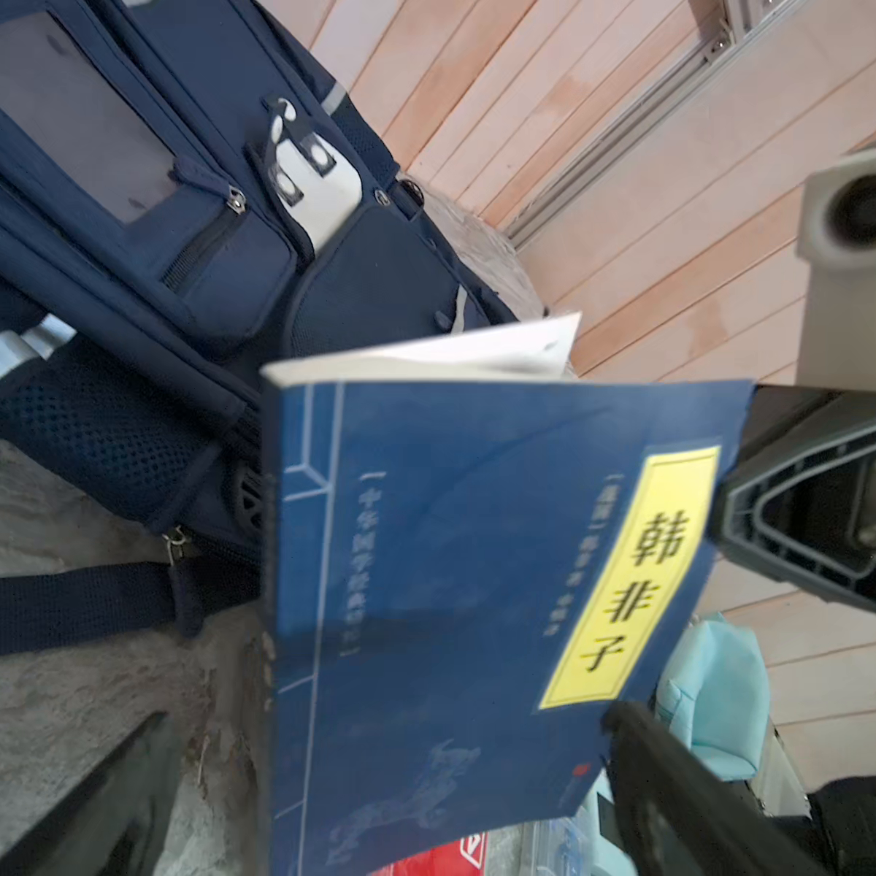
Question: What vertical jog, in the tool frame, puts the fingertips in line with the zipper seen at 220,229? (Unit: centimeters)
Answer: The gripper should go 7.0 centimeters up.

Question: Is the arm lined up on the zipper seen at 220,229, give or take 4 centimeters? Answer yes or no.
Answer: no

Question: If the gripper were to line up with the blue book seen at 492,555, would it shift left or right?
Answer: My answer: right.

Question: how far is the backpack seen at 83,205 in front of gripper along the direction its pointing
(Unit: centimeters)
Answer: Estimated 14.6 centimeters.

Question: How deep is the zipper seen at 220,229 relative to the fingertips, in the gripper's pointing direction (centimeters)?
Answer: Something like 20.2 centimeters.

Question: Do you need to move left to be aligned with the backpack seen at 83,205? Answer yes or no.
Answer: yes

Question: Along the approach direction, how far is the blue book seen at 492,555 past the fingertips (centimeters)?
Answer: 3.1 centimeters forward.

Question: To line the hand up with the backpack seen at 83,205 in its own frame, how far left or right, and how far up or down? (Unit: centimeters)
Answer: You'd move 11.6 centimeters left and 8.2 centimeters up.

